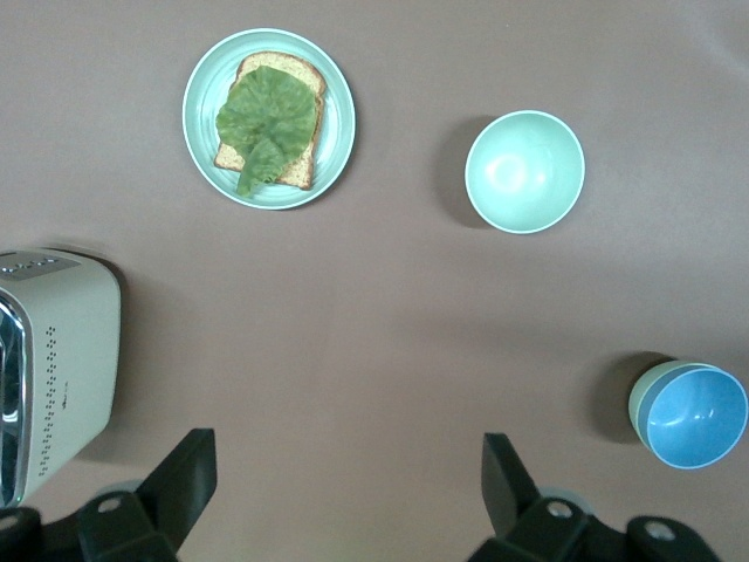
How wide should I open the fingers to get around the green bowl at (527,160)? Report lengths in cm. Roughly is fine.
13 cm

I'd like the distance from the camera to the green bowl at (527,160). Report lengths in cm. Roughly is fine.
54 cm

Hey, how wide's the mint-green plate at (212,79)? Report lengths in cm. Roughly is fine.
20 cm

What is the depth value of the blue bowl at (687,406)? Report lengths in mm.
605 mm

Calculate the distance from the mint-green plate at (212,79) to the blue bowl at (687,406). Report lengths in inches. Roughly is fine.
29 in

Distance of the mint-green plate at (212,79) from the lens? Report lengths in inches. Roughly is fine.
20 in

